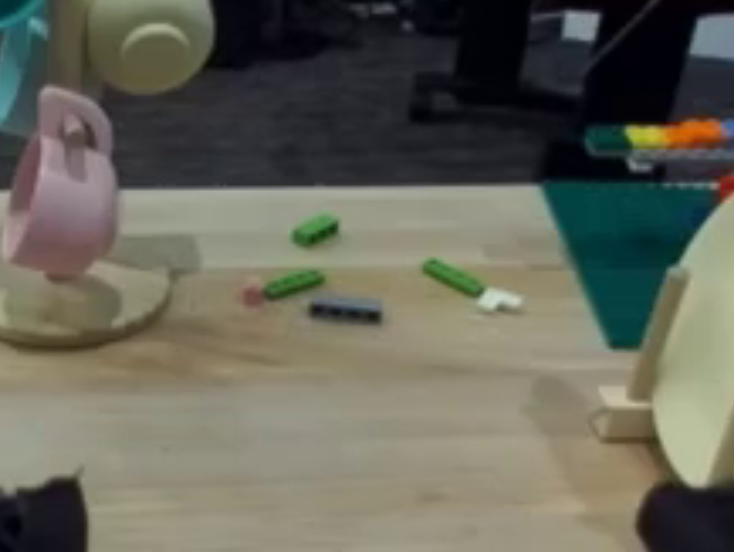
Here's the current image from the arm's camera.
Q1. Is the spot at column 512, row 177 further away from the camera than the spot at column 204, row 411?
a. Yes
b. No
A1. a

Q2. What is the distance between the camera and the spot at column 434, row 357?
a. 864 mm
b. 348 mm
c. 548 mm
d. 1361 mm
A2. c

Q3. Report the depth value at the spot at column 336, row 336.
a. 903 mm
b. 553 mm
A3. b

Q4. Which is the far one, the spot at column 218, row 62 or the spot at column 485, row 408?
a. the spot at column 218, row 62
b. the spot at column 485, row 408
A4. a

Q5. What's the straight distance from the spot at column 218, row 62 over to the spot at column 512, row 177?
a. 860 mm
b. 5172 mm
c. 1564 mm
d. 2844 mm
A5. a

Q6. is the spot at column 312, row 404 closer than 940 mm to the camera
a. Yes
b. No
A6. a

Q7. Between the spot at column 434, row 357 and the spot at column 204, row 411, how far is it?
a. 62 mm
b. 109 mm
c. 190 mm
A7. b

